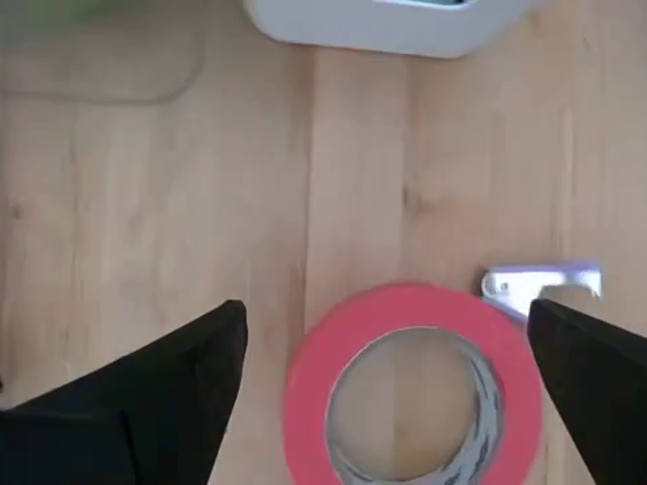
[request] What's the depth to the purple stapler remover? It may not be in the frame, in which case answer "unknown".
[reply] 0.192 meters.
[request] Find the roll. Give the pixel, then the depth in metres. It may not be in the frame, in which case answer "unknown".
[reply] (411, 388), 0.203 meters
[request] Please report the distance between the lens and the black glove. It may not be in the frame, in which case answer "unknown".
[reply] unknown
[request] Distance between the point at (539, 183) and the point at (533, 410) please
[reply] 0.108 meters.
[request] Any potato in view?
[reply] No.
